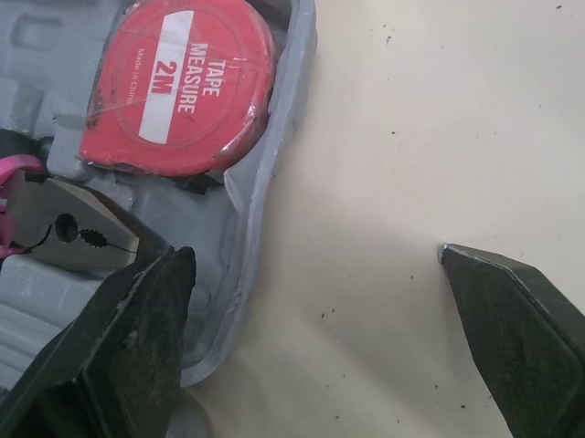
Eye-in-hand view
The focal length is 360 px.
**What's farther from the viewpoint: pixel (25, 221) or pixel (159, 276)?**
pixel (25, 221)

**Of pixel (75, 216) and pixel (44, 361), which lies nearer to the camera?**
pixel (44, 361)

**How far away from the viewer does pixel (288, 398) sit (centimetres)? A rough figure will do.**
~10 centimetres

